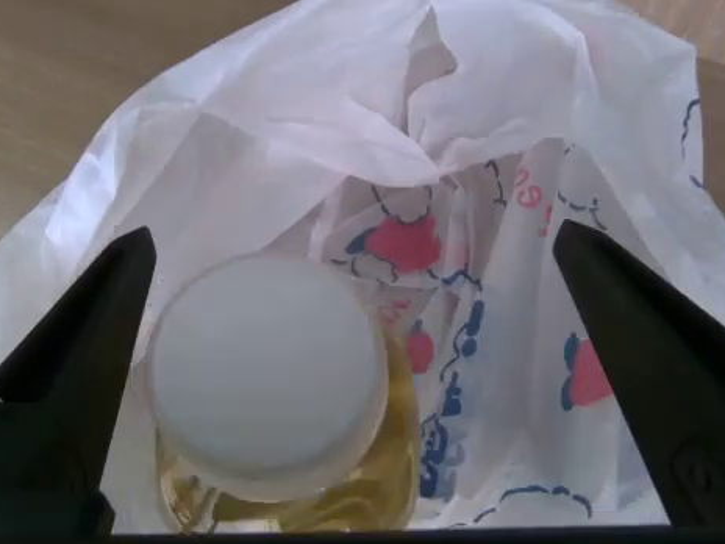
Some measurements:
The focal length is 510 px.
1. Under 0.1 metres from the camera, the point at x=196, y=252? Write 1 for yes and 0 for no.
0
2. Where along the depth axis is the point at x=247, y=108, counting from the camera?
0.239 metres
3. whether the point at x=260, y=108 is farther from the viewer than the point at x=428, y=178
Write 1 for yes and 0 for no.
0
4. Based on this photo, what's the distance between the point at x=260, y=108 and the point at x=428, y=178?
0.098 metres
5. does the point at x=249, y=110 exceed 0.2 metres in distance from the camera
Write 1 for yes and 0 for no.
1
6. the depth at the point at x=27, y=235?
0.202 metres
